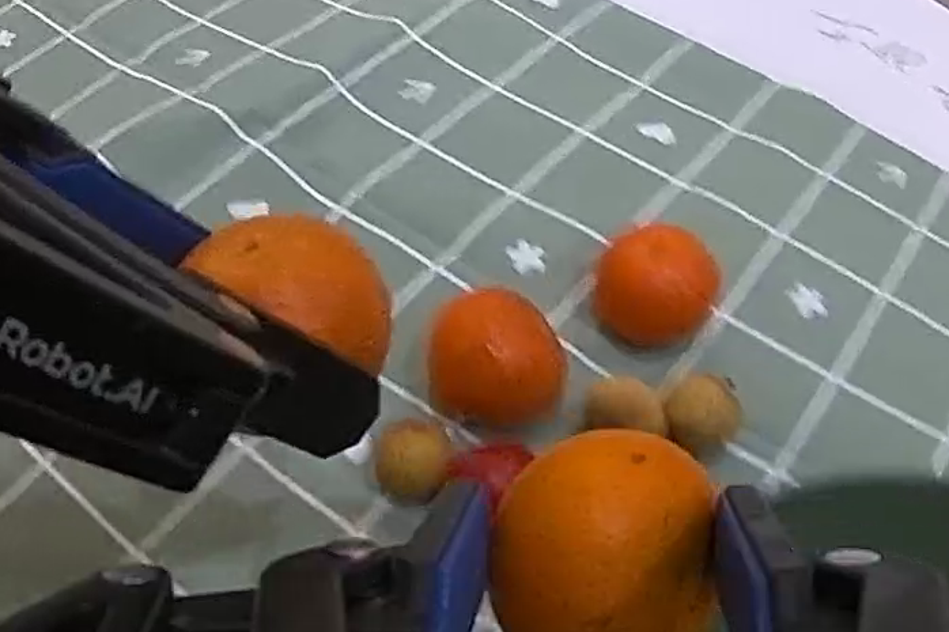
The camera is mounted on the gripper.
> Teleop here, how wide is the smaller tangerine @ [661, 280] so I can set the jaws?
1.7 in
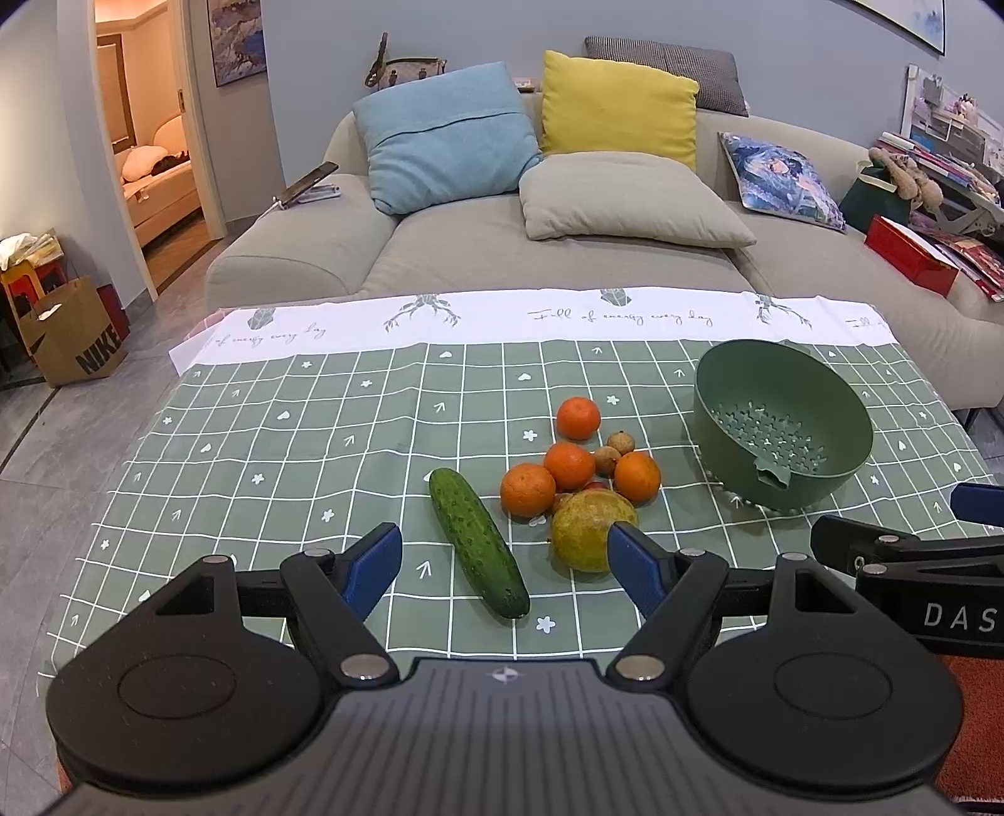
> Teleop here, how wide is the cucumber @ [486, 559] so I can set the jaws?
1.5 in
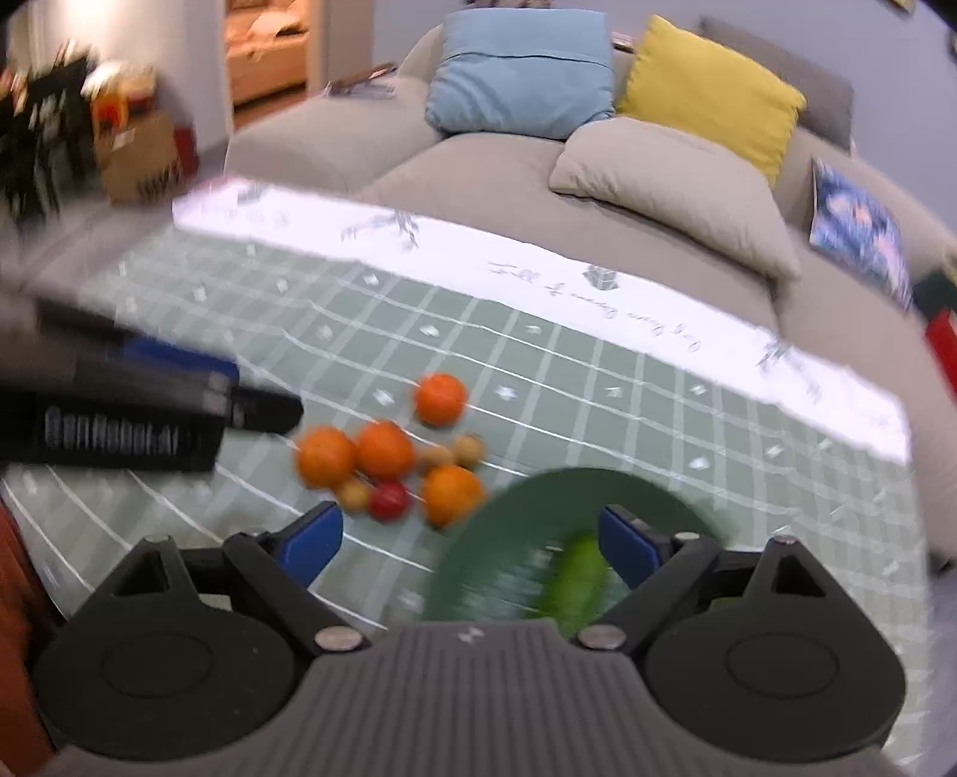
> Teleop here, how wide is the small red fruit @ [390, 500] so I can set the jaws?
1.1 in
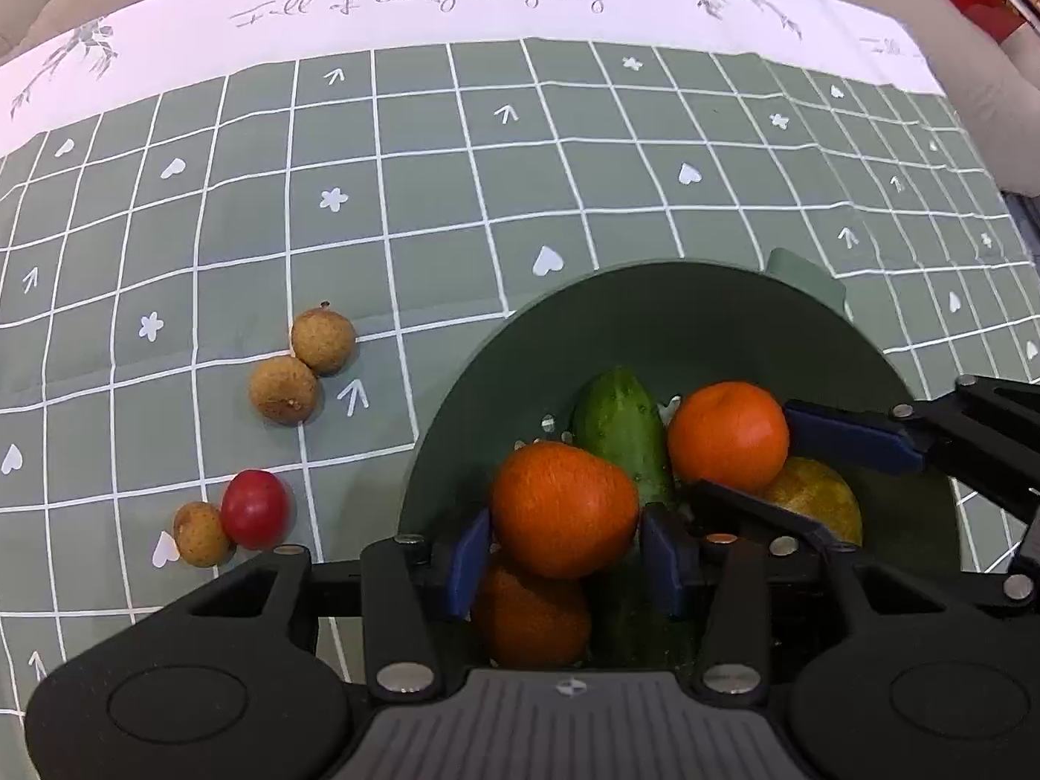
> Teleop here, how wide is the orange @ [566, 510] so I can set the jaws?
1.6 in
